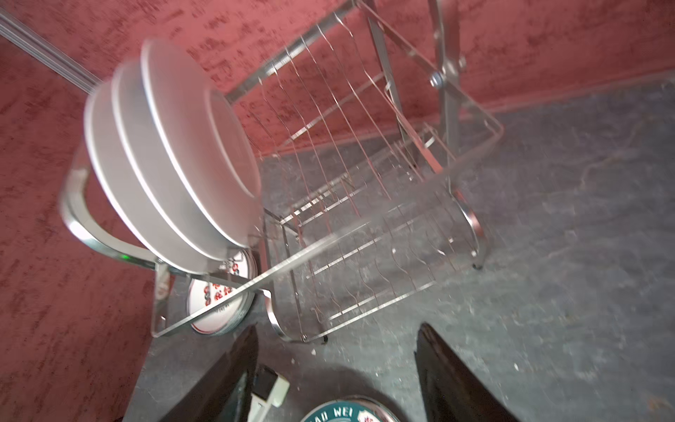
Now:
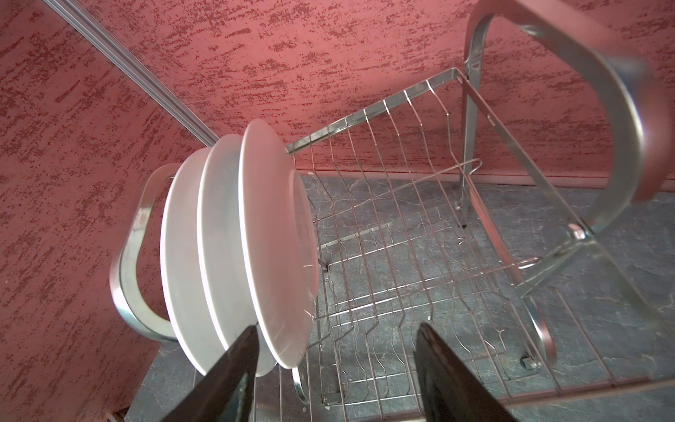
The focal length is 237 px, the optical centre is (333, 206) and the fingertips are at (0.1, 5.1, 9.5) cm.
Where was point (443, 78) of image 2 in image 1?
[346, 7]
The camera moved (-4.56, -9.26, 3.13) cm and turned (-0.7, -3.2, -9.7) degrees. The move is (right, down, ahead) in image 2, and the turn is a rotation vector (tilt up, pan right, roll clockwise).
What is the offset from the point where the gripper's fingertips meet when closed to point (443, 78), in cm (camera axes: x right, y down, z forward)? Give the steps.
Same point in image 1: (346, 7)
Lens distortion: small, but non-square pixels can throw off triangulation
Depth by eye ≈ 24.5 cm
Right of the camera ≈ 11.4 cm
Down from the camera ≈ -12.4 cm
Offset = (right, down, depth) - fingertips = (11.4, -12.4, 24.5) - (0.1, 5.1, 9.5) = (11.3, -17.5, 15.0) cm
Between the fingers? no
